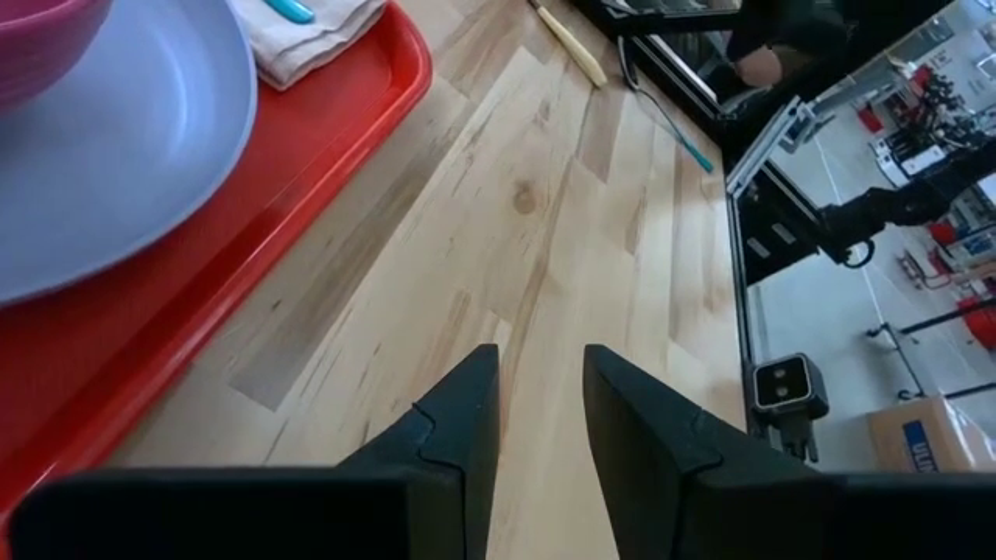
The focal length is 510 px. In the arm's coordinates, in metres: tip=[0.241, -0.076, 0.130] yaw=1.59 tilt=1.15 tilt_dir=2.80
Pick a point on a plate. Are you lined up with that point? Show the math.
Plate: at (122, 147)
Spot straight below the gripper: (315, 508)
Offset right in the picture ~ -0.116 m
Offset up in the picture ~ 0.121 m
Picture right, in the arm's axes = (cos(yaw), sin(yaw)) = (cos(1.59), sin(1.59)) = (-0.019, 1.000)
Picture up, in the arm's axes = (-sin(yaw), cos(yaw)) = (-1.000, -0.019)
Move = offset right * picture right + offset up * picture up = -0.116 * (-0.019, 1.000) + 0.121 * (-1.000, -0.019) = (-0.119, -0.118) m
New position = tip + move = (0.241, -0.076) + (-0.119, -0.118) = (0.122, -0.194) m
Length of the move = sqrt((-0.119)**2 + (-0.118)**2) = 0.168 m
Lined up (within 0.02 m)? 0.168 >= 0.02, so no
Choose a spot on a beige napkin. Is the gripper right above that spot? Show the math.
Beige napkin: at (296, 49)
Spot straight below the gripper: (315, 508)
Offset right in the picture ~ -0.076 m
Offset up in the picture ~ 0.227 m
Picture right, in the arm's axes = (cos(yaw), sin(yaw)) = (cos(1.59), sin(1.59)) = (-0.019, 1.000)
Picture up, in the arm's axes = (-sin(yaw), cos(yaw)) = (-1.000, -0.019)
Move = offset right * picture right + offset up * picture up = -0.076 * (-0.019, 1.000) + 0.227 * (-1.000, -0.019) = (-0.226, -0.080) m
New position = tip + move = (0.241, -0.076) + (-0.226, -0.080) = (0.015, -0.156) m
Length of the move = sqrt((-0.226)**2 + (-0.080)**2) = 0.240 m
Lined up (within 0.02 m)? 0.240 >= 0.02, so no
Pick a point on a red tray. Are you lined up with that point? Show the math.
Red tray: at (101, 341)
Spot straight below the gripper: (315, 508)
Offset right in the picture ~ -0.088 m
Offset up in the picture ~ 0.042 m
Picture right, in the arm's axes = (cos(yaw), sin(yaw)) = (cos(1.59), sin(1.59)) = (-0.019, 1.000)
Picture up, in the arm's axes = (-sin(yaw), cos(yaw)) = (-1.000, -0.019)
Move = offset right * picture right + offset up * picture up = -0.088 * (-0.019, 1.000) + 0.042 * (-1.000, -0.019) = (-0.040, -0.089) m
New position = tip + move = (0.241, -0.076) + (-0.040, -0.089) = (0.201, -0.165) m
Length of the move = sqrt((-0.040)**2 + (-0.089)**2) = 0.098 m
Lined up (within 0.02 m)? 0.098 >= 0.02, so no
